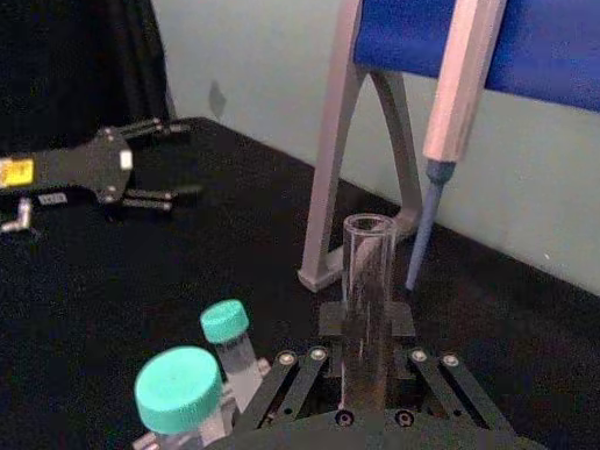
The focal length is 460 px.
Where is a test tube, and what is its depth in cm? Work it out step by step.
Pixel: (179, 383)
Opposite edges: (136, 401), (220, 396)
Span in the image = √((220 − 136)² + (401 − 396)²) = 84 px
Actual span ≈ 3.3 cm
Depth = focal length × actual span / span in the image = 460 × 3.3 / 84 = 18.1 cm
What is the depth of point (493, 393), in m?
0.320
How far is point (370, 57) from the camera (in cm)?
35.7
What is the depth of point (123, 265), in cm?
47.5
